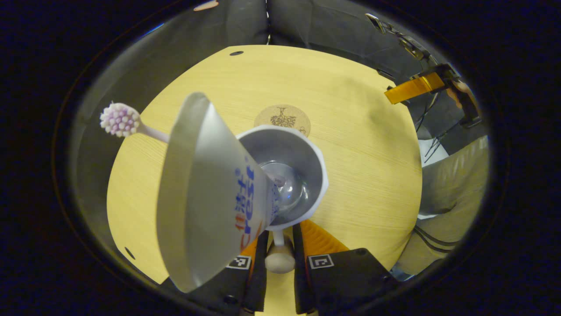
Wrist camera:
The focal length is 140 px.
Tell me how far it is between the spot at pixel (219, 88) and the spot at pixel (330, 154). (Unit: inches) ~10.6 in
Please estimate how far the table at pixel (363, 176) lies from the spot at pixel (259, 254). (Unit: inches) ~7.5 in
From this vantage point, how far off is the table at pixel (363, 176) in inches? ~7.5 in
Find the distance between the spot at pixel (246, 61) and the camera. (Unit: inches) ~12.0 in
